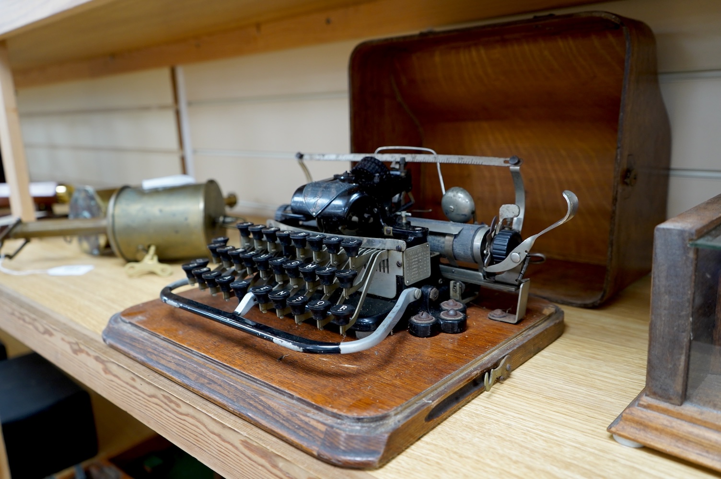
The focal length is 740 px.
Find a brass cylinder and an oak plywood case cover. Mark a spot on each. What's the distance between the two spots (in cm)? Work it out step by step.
Brass cylinder: at (165, 220), depth ~ 75.3 cm
Oak plywood case cover: at (538, 122), depth ~ 71.0 cm
Offset across the image ~ 37.9 cm
Depth offset = 75.3 - 71.0 = 4.3 cm
Distance = sqrt(offset across the image**2 + depth offset**2) = sqrt(37.9**2 + 4.3**2) = 38.1 cm
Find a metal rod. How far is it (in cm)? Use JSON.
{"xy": [60, 227], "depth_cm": 79.4}
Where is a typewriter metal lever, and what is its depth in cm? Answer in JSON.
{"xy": [530, 240], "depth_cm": 52.1}
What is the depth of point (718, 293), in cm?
44.8
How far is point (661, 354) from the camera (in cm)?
44.2
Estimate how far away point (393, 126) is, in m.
0.76
